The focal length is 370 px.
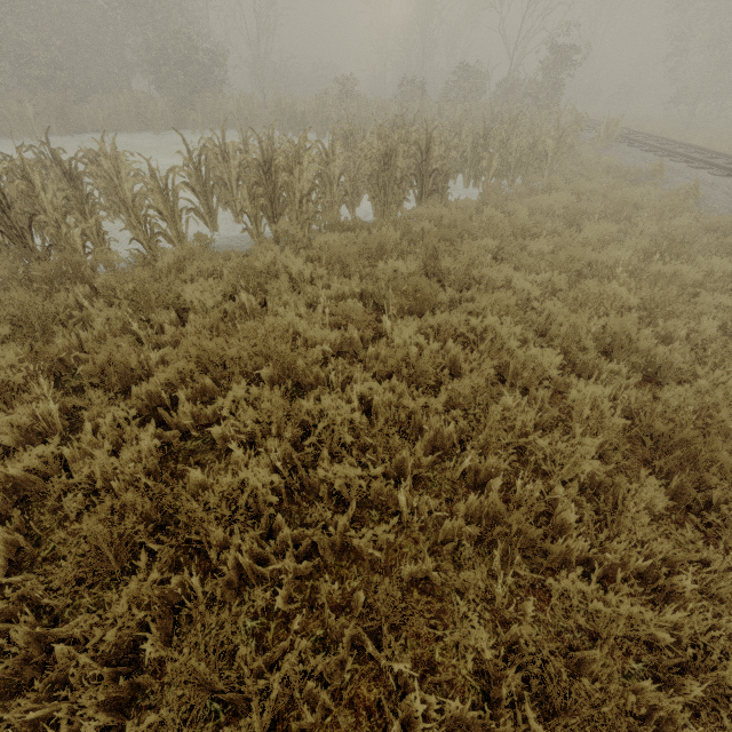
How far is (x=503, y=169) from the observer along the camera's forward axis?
37.8ft

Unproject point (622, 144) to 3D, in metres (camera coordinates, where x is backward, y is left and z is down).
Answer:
(-15.08, -10.58, -9.12)

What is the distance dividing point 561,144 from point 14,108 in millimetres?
22319

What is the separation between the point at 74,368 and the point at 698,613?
6.26 m

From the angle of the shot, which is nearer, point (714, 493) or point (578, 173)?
point (714, 493)

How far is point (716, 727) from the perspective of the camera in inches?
83.0

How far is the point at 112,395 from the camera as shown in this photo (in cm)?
378

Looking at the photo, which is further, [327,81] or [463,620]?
[327,81]

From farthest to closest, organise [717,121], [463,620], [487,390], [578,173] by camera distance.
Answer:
1. [717,121]
2. [578,173]
3. [487,390]
4. [463,620]

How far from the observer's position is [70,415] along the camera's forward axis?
387 cm

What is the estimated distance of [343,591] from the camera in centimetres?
262

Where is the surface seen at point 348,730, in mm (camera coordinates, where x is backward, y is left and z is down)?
(-2072, 100, 2063)

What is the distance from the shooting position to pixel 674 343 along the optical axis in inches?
181

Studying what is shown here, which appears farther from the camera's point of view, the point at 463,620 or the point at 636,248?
the point at 636,248

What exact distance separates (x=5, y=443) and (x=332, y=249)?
466 cm

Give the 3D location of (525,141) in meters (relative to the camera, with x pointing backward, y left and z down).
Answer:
(-10.95, -4.77, -6.72)

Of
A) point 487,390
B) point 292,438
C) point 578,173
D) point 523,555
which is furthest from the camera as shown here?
point 578,173

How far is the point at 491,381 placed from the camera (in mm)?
4426

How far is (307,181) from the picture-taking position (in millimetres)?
6949

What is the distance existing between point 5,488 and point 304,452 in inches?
96.4

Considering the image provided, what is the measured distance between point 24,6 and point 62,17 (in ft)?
7.29

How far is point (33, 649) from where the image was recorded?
2213 millimetres

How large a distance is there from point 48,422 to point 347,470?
3082mm
